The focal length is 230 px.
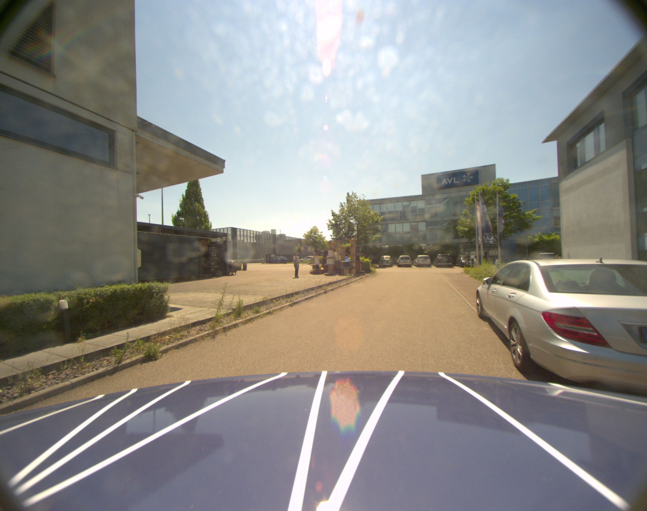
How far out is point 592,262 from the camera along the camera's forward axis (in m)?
11.8

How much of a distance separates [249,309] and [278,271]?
1689 centimetres

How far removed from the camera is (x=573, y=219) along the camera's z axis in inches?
520

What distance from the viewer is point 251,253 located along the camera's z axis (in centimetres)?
6168

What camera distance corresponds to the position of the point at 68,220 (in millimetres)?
4759

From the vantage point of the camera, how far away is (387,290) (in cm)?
1127

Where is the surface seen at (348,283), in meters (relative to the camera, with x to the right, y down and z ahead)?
(1.41, 1.53, 13.47)

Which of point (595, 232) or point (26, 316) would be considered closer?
point (26, 316)

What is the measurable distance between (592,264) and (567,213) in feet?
12.3

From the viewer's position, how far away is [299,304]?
806 centimetres

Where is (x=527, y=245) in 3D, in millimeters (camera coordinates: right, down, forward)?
(25599, -1583, 28656)

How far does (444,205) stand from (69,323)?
42469mm

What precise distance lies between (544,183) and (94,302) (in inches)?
1778

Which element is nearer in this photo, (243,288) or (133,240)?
(133,240)

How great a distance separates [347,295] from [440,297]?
3790mm

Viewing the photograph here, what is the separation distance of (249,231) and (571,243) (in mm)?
59360

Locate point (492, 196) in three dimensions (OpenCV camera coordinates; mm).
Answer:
(20180, -7395, 27317)

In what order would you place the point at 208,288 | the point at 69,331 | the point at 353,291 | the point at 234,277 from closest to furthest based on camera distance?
the point at 69,331, the point at 353,291, the point at 208,288, the point at 234,277

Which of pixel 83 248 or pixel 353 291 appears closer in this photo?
pixel 83 248

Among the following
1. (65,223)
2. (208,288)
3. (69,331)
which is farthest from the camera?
(208,288)

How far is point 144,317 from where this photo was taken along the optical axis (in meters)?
4.97

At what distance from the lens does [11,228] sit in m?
4.10

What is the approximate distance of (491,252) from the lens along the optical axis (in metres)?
37.2
